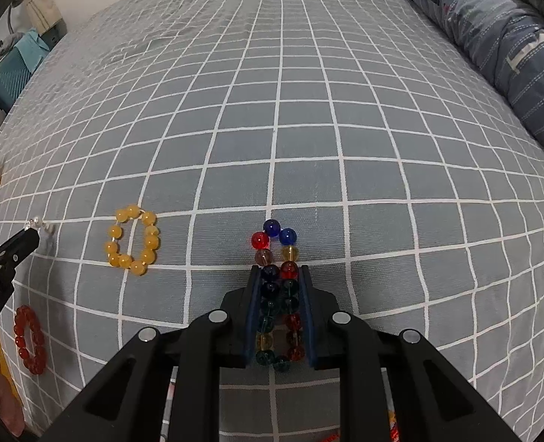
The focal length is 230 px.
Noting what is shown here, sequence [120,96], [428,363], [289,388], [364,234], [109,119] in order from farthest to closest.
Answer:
[120,96], [109,119], [364,234], [289,388], [428,363]

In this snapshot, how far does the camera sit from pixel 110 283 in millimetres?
129

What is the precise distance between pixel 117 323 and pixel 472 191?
294 millimetres

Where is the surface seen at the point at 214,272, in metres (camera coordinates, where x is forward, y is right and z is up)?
(0.131, -0.034, -0.030)

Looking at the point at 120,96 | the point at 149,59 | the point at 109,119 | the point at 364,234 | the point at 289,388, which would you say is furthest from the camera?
the point at 149,59

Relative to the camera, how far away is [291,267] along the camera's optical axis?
0.361 feet

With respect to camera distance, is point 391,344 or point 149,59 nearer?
point 391,344

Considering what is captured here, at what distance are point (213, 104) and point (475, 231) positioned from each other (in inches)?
10.04

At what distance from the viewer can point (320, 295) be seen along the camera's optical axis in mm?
87

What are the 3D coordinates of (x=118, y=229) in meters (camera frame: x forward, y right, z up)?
(0.143, -0.114, -0.007)

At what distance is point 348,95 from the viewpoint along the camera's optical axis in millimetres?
193

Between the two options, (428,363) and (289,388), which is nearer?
(428,363)

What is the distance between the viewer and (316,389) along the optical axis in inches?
4.05

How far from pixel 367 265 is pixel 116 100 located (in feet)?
1.089

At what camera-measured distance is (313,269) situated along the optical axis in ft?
0.425

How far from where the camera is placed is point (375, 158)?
159mm

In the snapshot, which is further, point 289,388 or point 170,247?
point 170,247

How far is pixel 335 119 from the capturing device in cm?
17.7

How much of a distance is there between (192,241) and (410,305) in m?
0.142

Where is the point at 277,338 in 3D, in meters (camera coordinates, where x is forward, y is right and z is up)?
(0.106, 0.002, -0.059)

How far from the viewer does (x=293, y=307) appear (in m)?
0.105

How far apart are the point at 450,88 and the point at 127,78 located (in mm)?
472

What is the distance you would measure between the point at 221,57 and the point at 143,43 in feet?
0.811
